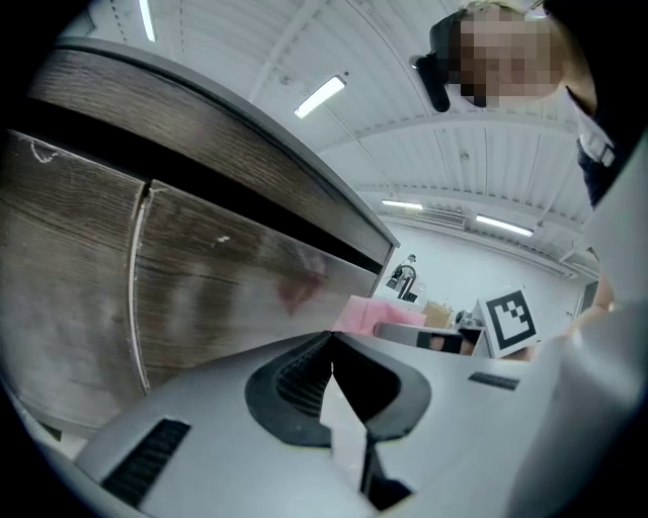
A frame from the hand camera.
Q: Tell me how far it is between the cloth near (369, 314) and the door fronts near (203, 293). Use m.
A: 0.196
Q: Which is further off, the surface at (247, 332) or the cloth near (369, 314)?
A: cloth near (369, 314)
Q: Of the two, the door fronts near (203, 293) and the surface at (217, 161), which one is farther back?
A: door fronts near (203, 293)
